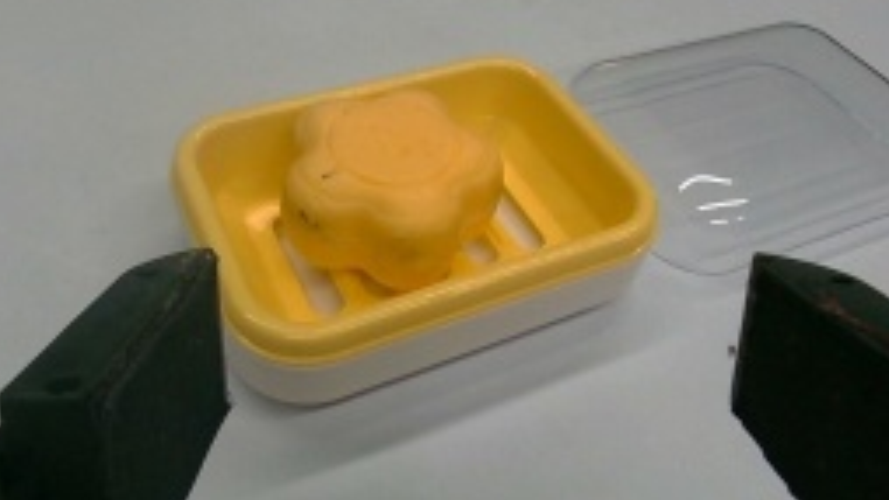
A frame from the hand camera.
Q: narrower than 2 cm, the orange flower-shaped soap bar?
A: no
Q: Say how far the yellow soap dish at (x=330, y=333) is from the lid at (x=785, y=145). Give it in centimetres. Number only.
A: 22
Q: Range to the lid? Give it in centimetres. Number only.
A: 30
